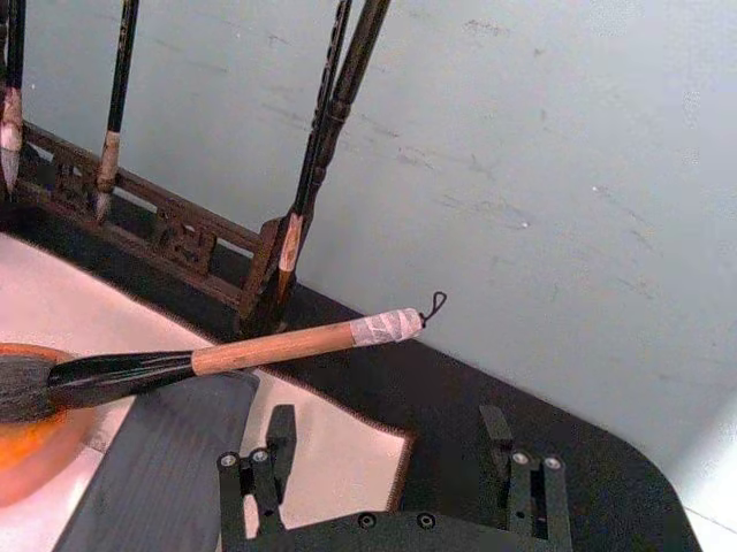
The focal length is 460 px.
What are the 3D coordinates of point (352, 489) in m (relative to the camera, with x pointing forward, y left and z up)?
(0.288, 0.008, -0.136)

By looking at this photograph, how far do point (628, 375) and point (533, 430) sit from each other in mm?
115

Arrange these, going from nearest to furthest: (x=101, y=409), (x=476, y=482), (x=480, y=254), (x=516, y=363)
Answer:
(x=101, y=409)
(x=476, y=482)
(x=480, y=254)
(x=516, y=363)

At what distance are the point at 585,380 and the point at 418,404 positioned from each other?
0.613ft

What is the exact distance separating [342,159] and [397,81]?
0.09m

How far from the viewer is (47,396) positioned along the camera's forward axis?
246 mm

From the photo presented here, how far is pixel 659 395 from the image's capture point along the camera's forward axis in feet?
1.43

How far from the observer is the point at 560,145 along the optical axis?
38.2cm

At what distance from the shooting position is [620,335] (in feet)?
1.40

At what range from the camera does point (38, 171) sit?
347mm

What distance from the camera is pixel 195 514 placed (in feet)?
0.69

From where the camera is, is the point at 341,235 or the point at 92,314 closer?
the point at 92,314

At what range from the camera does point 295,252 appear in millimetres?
288

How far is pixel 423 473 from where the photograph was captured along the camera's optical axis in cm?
32.3

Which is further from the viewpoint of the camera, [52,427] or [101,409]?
[101,409]

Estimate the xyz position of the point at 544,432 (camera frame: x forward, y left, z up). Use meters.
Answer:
(0.411, -0.162, -0.143)

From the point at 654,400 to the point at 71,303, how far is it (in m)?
0.52

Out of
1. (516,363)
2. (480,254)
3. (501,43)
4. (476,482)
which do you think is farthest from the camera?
(516,363)

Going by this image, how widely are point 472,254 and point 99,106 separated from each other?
43.2 centimetres

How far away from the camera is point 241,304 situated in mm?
315

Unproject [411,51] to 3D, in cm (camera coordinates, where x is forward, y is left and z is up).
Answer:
(38.8, -4.0, 19.4)

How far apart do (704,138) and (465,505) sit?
334 millimetres

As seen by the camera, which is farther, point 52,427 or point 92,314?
point 92,314
